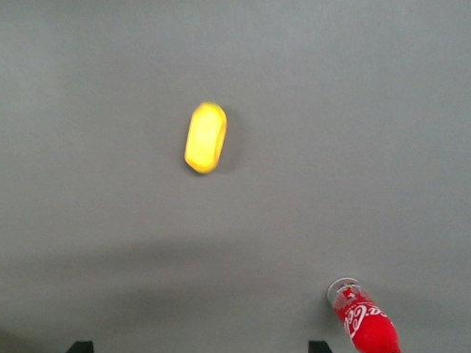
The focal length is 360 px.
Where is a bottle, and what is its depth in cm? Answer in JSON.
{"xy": [370, 330], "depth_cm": 39.0}
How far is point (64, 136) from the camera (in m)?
0.469
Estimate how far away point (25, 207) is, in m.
0.493
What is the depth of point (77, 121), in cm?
46.5
